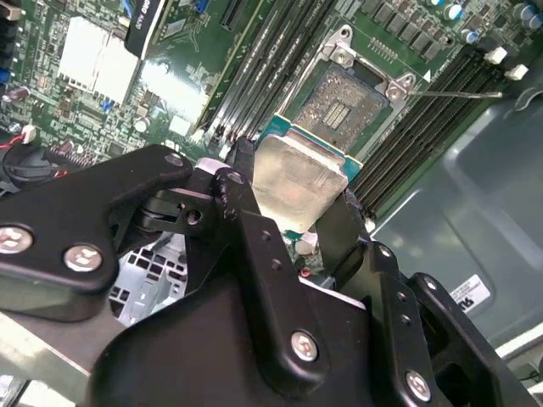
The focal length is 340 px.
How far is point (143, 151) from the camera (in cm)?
9.9
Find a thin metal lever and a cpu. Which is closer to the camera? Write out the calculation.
Thin metal lever: at (454, 94), depth ≈ 23.4 cm
Cpu: at (299, 180), depth ≈ 14.5 cm
Depths: 14.5 < 23.4
Answer: cpu
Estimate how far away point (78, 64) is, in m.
0.22
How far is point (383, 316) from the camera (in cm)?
8.3
